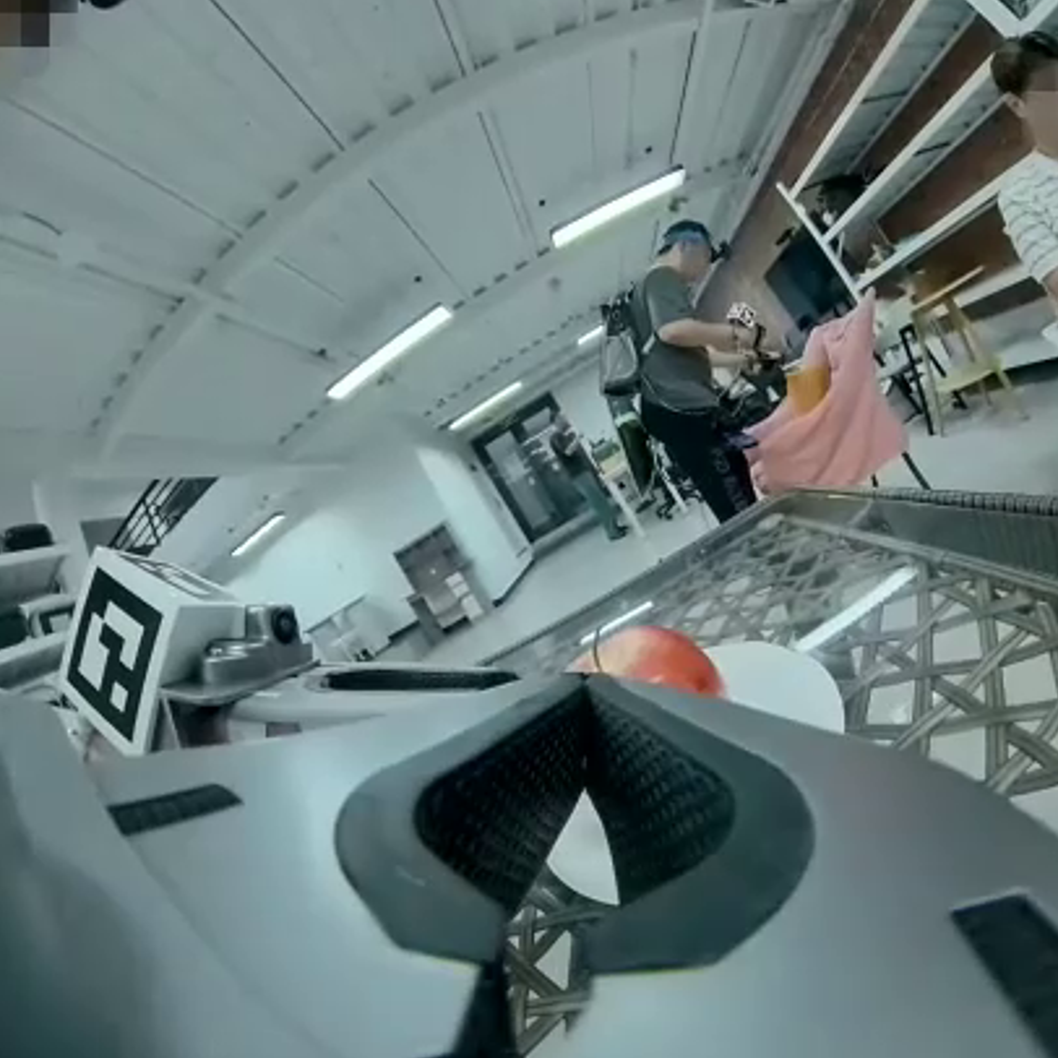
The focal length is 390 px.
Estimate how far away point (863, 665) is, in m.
0.166
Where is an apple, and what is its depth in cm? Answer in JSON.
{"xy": [652, 655], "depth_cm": 14.8}
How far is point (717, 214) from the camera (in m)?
4.269
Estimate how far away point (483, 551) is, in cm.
492.0
